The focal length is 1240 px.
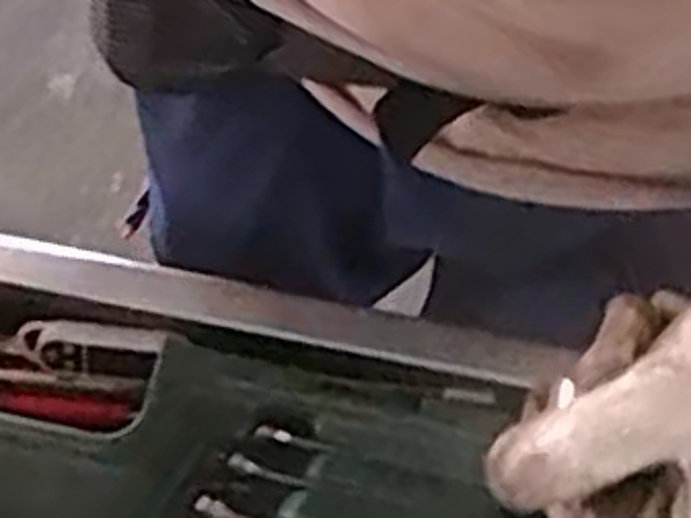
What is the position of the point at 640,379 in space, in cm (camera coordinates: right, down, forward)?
(8.6, 3.6, 38.5)

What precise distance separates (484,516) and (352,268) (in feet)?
0.60

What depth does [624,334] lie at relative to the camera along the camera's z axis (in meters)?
0.43

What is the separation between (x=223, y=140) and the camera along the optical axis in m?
0.62

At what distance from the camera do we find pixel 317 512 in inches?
23.60

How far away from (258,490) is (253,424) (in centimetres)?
3.2

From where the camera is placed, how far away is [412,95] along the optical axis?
507 mm

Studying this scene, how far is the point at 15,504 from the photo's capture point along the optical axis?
0.57 m

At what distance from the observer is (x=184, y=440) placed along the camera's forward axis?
600mm

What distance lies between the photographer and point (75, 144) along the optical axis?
1.65 metres

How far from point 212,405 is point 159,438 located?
31mm

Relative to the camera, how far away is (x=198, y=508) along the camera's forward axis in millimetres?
592

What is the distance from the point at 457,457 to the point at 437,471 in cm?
1.3

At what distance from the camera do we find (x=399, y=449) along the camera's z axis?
0.62m

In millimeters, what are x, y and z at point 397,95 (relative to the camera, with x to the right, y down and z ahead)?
(20, -66, 505)

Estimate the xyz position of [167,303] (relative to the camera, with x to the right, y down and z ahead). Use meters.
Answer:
(-0.092, 0.023, 0.627)
